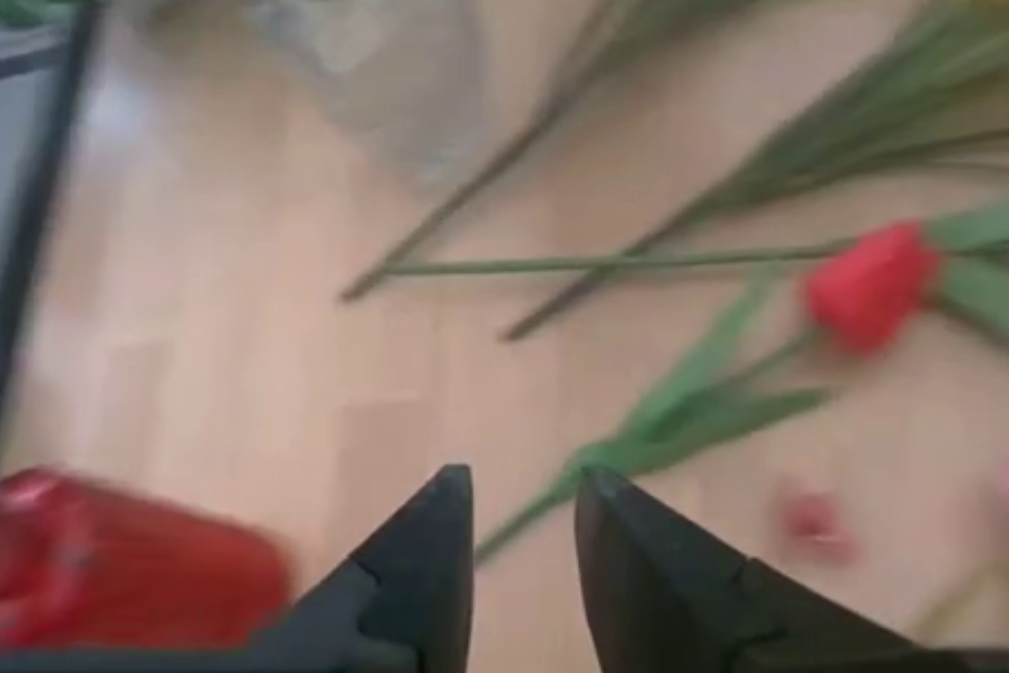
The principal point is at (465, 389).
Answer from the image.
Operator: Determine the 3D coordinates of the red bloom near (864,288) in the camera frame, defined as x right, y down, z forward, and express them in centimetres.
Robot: (12.9, -3.0, 23.2)
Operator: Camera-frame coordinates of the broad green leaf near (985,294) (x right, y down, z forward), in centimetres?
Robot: (17.9, -3.0, 24.6)
